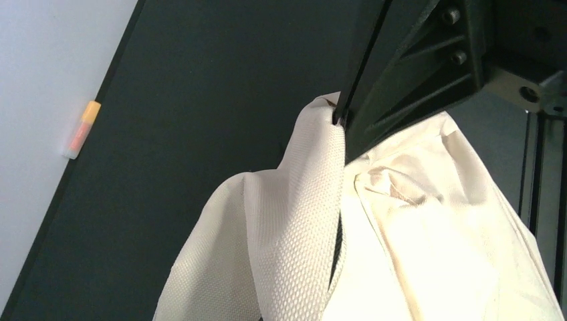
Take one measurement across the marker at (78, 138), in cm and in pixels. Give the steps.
Real size ≈ 11.7 cm
Opposite edges: (69, 158), (96, 102)
Apparent size = √((96 − 69)² + (158 − 102)²) = 62 px
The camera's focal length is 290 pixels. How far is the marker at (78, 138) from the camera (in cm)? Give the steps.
Depth = focal length × real size ÷ apparent size = 290 × 11.7 ÷ 62 = 54.7 cm
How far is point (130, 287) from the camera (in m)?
0.448
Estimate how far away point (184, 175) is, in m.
0.478
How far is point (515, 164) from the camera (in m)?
0.380
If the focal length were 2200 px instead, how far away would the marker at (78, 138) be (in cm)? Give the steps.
Depth = focal length × real size ÷ apparent size = 2200 × 11.7 ÷ 62 = 415.2 cm
